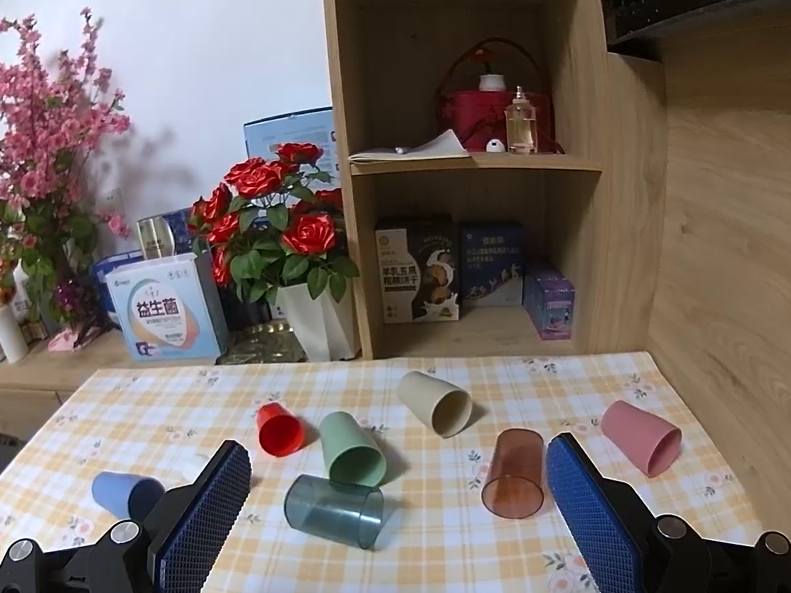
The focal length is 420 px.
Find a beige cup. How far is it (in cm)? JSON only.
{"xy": [440, 405], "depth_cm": 59.6}
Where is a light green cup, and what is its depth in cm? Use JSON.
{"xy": [339, 438], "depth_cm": 48.6}
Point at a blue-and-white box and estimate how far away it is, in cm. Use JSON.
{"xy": [168, 305], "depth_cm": 83.5}
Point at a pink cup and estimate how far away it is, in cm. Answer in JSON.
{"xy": [649, 441], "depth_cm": 43.5}
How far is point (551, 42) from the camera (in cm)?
65.7
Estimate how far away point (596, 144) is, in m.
0.58
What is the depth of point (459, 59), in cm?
73.1
